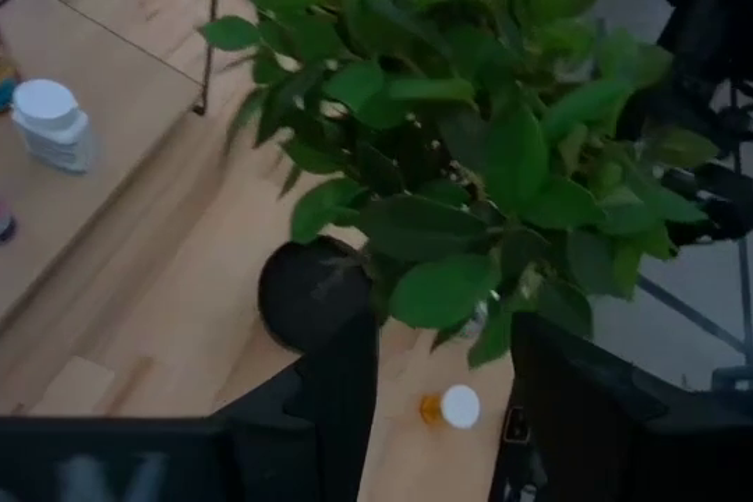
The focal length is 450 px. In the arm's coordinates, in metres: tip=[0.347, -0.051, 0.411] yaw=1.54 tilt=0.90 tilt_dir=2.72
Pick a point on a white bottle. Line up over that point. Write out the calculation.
White bottle: pixel (49, 117)
Where the gripper would land: (237, 445)
Gap right in the image ≈ -0.200 m
Gap up in the image ≈ 0.232 m
Image right, in the arm's axes = (cos(yaw), sin(yaw)) = (cos(1.54), sin(1.54)) = (0.031, 1.000)
Image up, in the arm's axes = (-sin(yaw), cos(yaw)) = (-1.000, 0.031)
Move = gap right × image right + gap up × image up = -0.200 × (0.031, 1.000) + 0.232 × (-1.000, 0.031) = (-0.238, -0.193) m
Target = tip + move = (0.347, -0.051) + (-0.238, -0.193) = (0.109, -0.244) m
Length of the move = √((-0.238)² + (-0.193)²) = 0.306 m
Lined up before the move (within 0.02 m)? 0.306 ≥ 0.02, so no
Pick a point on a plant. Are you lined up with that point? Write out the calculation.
Plant: pixel (442, 110)
Where the gripper would land: (237, 445)
Gap right in the image ≈ 0.019 m
Gap up in the image ≈ 0.104 m
Image right, in the arm's axes = (cos(yaw), sin(yaw)) = (cos(1.54), sin(1.54)) = (0.031, 1.000)
Image up, in the arm's axes = (-sin(yaw), cos(yaw)) = (-1.000, 0.031)
Move = gap right × image right + gap up × image up = 0.019 × (0.031, 1.000) + 0.104 × (-1.000, 0.031) = (-0.103, 0.022) m
Target = tip + move = (0.347, -0.051) + (-0.103, 0.022) = (0.244, -0.029) m
Length of the move = √((-0.103)² + 0.022²) = 0.105 m
Lined up (within 0.02 m)? 0.105 ≥ 0.02, so no
